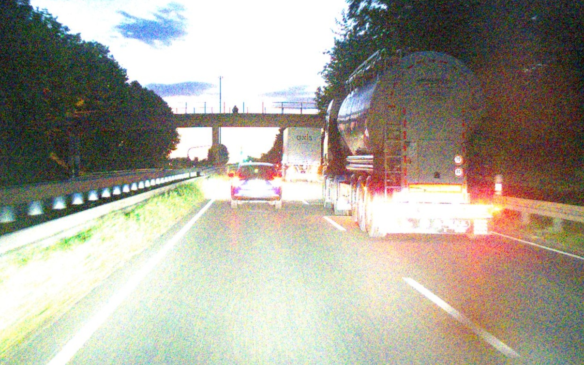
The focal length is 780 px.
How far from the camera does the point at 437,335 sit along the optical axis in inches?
274

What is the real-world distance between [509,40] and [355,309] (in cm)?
1979

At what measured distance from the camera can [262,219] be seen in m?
20.1

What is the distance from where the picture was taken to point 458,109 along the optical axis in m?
15.5

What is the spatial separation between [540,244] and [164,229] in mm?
7600

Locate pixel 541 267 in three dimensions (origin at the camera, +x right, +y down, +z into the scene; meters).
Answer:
(3.68, 1.20, 11.68)

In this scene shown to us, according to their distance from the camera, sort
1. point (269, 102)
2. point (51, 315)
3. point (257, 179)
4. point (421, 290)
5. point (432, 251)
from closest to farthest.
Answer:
point (51, 315) → point (421, 290) → point (432, 251) → point (257, 179) → point (269, 102)

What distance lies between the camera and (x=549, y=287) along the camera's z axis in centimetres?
978

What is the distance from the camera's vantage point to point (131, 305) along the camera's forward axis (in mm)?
8118

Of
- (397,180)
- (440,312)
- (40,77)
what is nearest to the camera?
(440,312)

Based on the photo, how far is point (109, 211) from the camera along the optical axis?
13947 mm

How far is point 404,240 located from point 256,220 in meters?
5.21

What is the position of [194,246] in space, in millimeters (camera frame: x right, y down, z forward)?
(-1721, 1066, 13728)

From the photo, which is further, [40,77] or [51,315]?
[40,77]

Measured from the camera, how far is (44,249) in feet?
29.0

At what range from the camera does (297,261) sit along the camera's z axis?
1187cm

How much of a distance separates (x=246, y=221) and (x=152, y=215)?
3650 millimetres

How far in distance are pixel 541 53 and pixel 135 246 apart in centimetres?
1770

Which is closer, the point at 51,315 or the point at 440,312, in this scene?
the point at 51,315

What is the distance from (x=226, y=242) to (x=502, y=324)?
300 inches

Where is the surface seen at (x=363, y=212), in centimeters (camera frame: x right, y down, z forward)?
(167, 66, 1839)

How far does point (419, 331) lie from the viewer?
7.16 meters

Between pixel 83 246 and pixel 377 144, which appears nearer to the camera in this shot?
pixel 83 246
